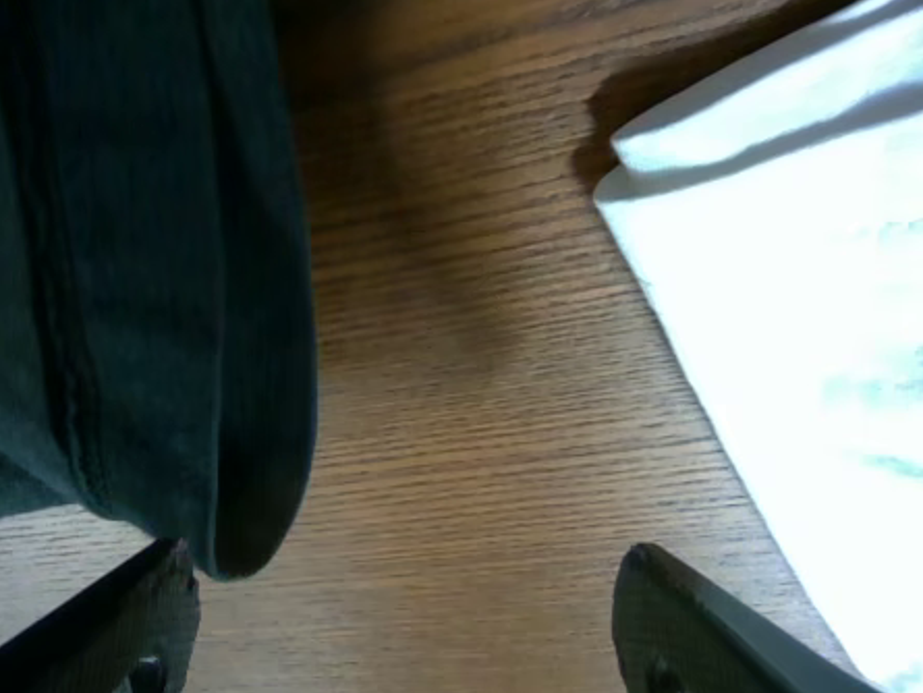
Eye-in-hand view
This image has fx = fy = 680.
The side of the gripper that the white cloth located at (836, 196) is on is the right.
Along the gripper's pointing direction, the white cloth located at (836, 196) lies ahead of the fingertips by 0.013 m.
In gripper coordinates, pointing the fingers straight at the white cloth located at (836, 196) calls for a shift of 0.055 m to the right and 0.051 m up.
